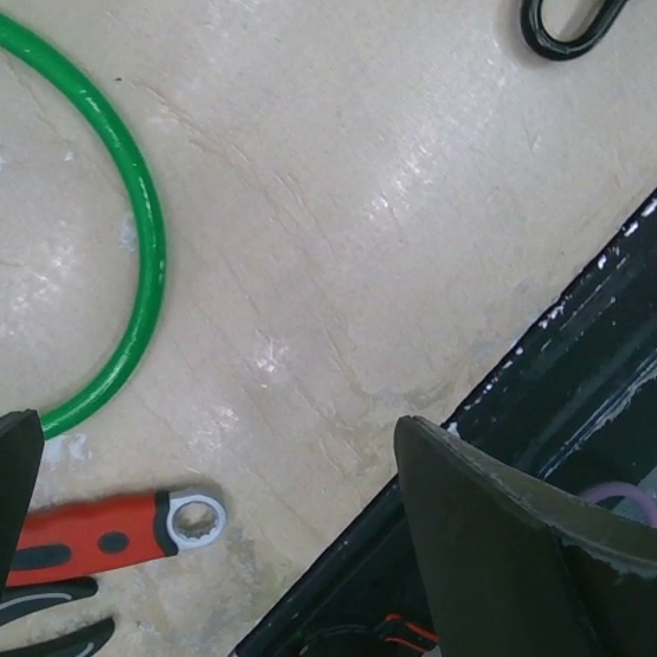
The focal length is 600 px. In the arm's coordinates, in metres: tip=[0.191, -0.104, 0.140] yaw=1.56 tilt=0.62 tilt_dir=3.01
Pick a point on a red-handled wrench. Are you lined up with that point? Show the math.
Red-handled wrench: at (81, 539)
Spot straight below the gripper: (203, 317)
Gap right in the picture ≈ -0.059 m
Gap up in the picture ≈ -0.105 m
Picture right, in the arm's axes = (cos(yaw), sin(yaw)) = (cos(1.56), sin(1.56)) = (0.011, 1.000)
Picture up, in the arm's axes = (-sin(yaw), cos(yaw)) = (-1.000, 0.011)
Move = gap right × picture right + gap up × picture up = -0.059 × (0.011, 1.000) + (-0.105) × (-1.000, 0.011) = (0.104, -0.060) m
Goal = tip + move = (0.191, -0.104) + (0.104, -0.060) = (0.295, -0.164) m
Distance to move = √(0.104² + (-0.060)²) = 0.120 m
Lined up (within 0.02 m)? 0.120 ≥ 0.02, so no
